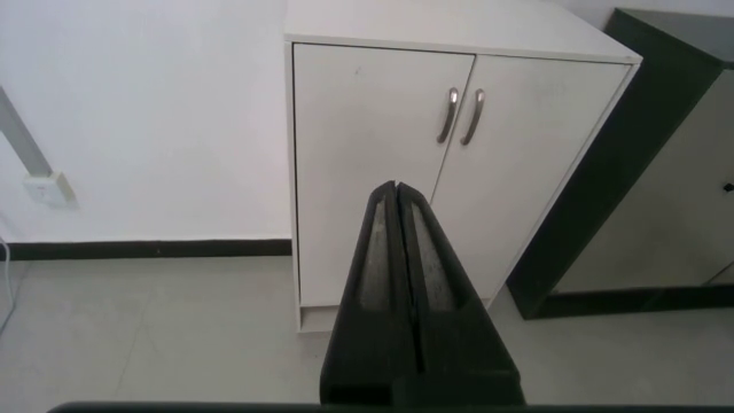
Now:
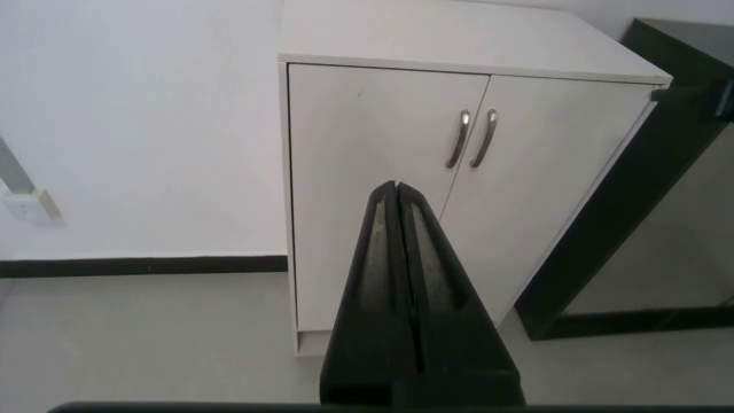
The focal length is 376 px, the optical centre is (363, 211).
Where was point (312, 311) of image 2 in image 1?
[315, 289]
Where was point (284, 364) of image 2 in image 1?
[288, 340]
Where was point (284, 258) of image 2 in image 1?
[289, 242]
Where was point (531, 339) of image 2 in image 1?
[524, 318]
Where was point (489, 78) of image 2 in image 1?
[474, 58]
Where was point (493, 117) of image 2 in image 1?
[481, 97]
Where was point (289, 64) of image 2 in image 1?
[294, 44]
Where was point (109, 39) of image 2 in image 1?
[125, 28]
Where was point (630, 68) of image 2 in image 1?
[603, 49]
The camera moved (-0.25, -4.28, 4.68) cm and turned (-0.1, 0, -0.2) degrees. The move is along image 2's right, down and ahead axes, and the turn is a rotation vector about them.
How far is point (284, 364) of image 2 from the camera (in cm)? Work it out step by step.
Same point in image 1: (288, 340)
Lens distortion: small
With the camera's turn undone = (288, 340) rotated by (0.1, 0, 0.2) degrees = (288, 339)
Disparity in y = 339 - 364 = -25 px
Pixels from centre = 339 - 211 = 128 px
Depth = (focal length · move down - pixels from centre · move ahead) / disparity = (376 · (-4.28) - 128 · 4.68) / (-25) = (-1609.28 - 599.04) / (-25) = -2208.32 / (-25) = 88.3 cm
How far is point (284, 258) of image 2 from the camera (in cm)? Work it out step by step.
Same point in image 1: (289, 242)
Lens distortion: small
With the camera's turn undone = (289, 242) rotated by (0.1, 0, 0.2) degrees = (289, 241)
Disparity in y = 241 - 258 = -17 px
Pixels from centre = 241 - 211 = 30 px
Depth = (focal length · move down - pixels from centre · move ahead) / disparity = (376 · (-4.28) - 30 · 4.68) / (-17) = (-1609.28 - 140.4) / (-17) = -1749.68 / (-17) = 102.9 cm
